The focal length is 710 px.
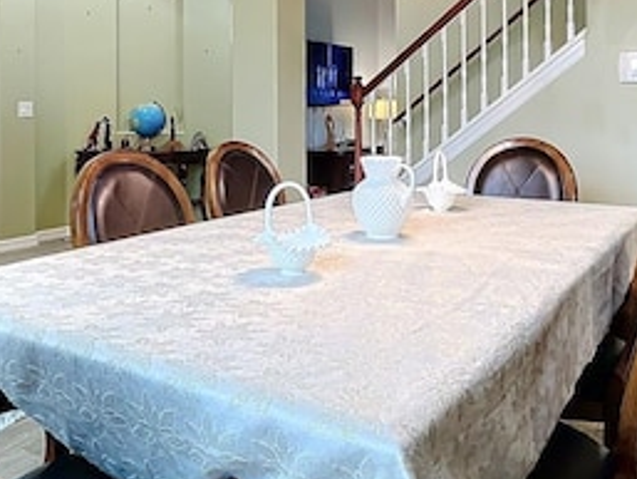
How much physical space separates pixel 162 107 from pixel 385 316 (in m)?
5.65

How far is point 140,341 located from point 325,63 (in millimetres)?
7752

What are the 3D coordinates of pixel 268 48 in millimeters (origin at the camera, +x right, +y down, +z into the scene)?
(-297, -1142, 4085)

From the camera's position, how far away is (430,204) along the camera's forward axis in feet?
8.08

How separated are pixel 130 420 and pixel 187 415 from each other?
0.13 meters

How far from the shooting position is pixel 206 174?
2.64 meters

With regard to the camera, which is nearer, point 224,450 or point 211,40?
point 224,450

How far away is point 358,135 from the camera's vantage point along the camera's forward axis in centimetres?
422

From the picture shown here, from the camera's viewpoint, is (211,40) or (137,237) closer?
(137,237)

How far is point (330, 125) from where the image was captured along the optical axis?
7916 mm

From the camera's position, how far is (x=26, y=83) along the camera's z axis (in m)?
5.53

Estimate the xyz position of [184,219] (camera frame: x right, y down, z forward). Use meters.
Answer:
(-0.44, -0.08, 2.37)

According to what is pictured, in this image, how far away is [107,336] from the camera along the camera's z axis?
1.22 meters

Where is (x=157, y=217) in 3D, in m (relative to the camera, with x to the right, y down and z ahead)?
(-0.52, -0.09, 2.31)

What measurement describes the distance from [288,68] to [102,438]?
3284 millimetres

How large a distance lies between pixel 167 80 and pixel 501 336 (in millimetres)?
5900

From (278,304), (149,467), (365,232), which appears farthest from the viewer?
(365,232)

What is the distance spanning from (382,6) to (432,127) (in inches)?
229

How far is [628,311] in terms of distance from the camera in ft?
6.82

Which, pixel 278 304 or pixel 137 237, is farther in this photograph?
pixel 137 237

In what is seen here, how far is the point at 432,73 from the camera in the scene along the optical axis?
15.7 feet

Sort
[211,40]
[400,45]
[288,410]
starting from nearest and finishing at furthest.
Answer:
[288,410] < [400,45] < [211,40]

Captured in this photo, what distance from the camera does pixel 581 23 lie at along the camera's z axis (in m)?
4.75
